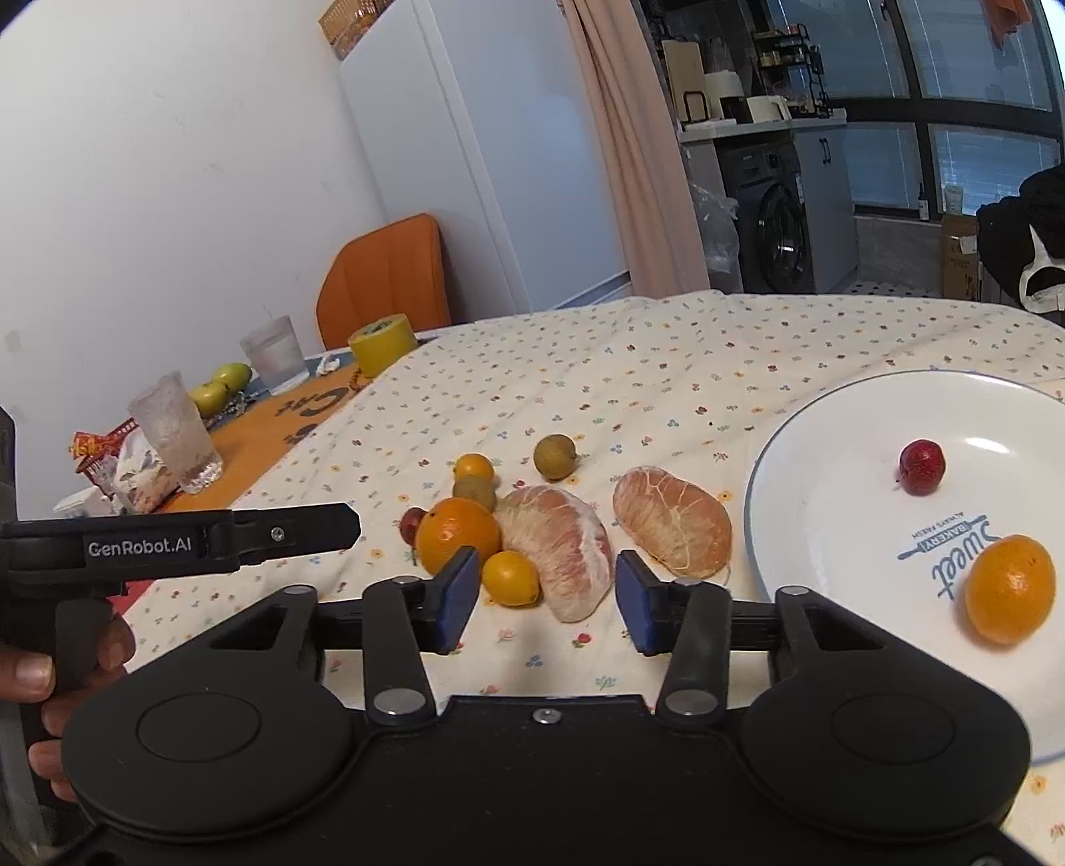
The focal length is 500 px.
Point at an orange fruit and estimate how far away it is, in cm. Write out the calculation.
Pixel: (452, 524)
Endpoints: (414, 543), (497, 523)
Apparent size = sqrt((497 - 414)**2 + (543 - 523)**2) = 85 px
Physical size ~ 4.2 cm
Depth = focal length * physical size / apparent size = 500 * 4.2 / 85 = 24.7 cm
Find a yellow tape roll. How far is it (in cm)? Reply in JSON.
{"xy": [379, 344], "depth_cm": 55.7}
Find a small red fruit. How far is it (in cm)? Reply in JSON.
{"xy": [922, 464], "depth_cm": 17.8}
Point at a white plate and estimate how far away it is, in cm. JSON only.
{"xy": [830, 521], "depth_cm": 19.1}
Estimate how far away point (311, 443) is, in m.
0.436
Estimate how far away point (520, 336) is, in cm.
53.2
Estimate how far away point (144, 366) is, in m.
0.969
